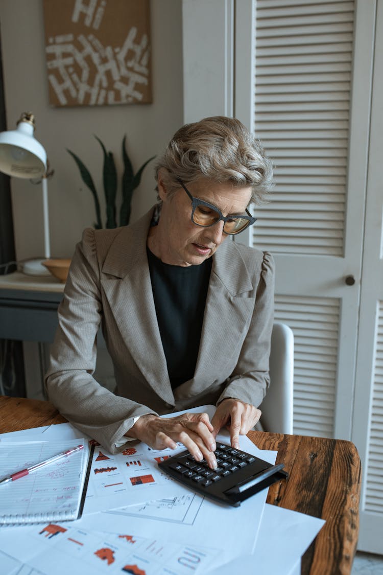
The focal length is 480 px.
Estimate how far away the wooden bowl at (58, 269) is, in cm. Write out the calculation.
Endpoints: (41, 263), (70, 263)
Actual span ≈ 13.6 cm
Span in pixels = 70 - 41 = 29 px
Depth = focal length × actual span / span in pixels = 480 × 13.6 / 29 = 225.1 cm
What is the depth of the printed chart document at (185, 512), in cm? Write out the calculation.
Endpoints: (91, 471), (261, 524)
Actual span ≈ 27.9 cm
Span in pixels = √((261 - 91)² + (524 - 471)²) = 178 px
Depth = focal length × actual span / span in pixels = 480 × 27.9 / 178 = 75.2 cm
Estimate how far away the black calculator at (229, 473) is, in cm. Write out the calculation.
Endpoints: (159, 464), (286, 477)
Actual span ≈ 23.0 cm
Span in pixels = √((286 - 159)² + (477 - 464)²) = 128 px
Depth = focal length × actual span / span in pixels = 480 × 23.0 / 128 = 86.2 cm
